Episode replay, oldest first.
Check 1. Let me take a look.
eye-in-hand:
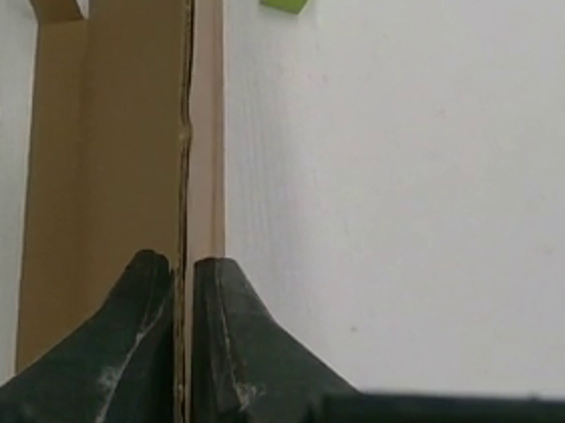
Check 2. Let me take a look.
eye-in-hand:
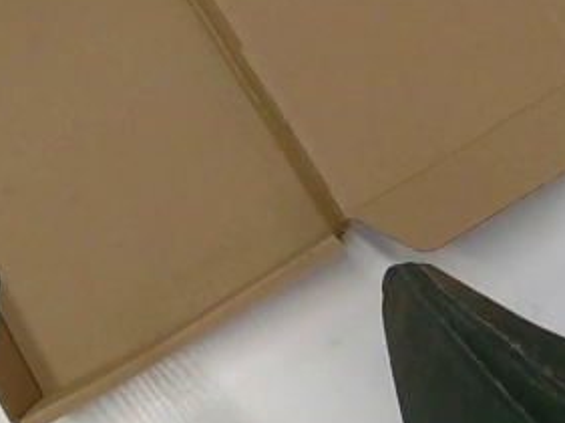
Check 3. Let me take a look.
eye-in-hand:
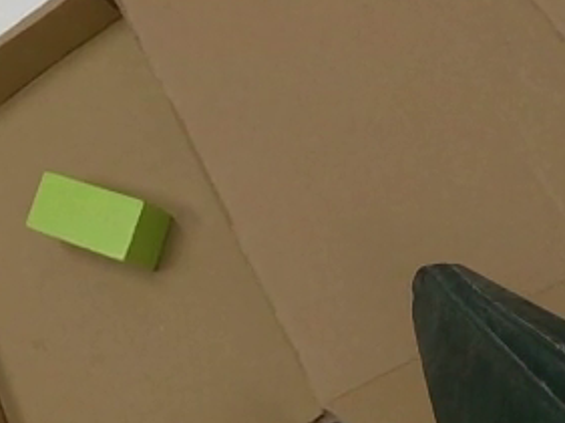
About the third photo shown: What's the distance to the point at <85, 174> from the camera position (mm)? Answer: 335
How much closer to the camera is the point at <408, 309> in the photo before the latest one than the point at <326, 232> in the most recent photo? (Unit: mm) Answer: 136
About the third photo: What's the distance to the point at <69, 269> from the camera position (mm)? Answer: 329
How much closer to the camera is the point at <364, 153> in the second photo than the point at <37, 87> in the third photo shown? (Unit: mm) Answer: 84
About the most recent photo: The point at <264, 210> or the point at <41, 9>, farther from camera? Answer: point at <41, 9>
